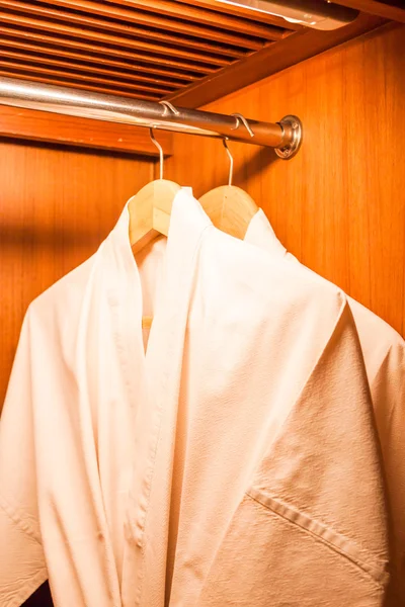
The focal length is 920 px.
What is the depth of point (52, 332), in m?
1.208
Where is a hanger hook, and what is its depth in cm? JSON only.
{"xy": [160, 152], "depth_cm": 110.2}
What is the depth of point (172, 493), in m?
1.035
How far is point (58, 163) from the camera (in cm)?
142.9
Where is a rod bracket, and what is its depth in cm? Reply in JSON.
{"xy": [294, 137], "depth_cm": 119.0}
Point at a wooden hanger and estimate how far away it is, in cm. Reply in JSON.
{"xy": [152, 211], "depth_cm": 112.7}
